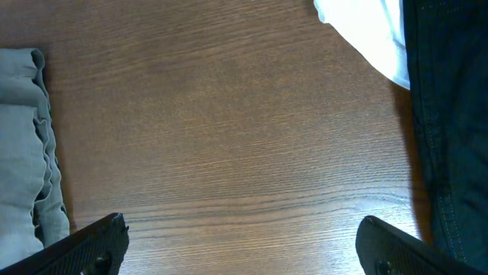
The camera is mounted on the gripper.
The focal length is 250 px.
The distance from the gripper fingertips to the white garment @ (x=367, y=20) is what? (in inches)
8.9 inches
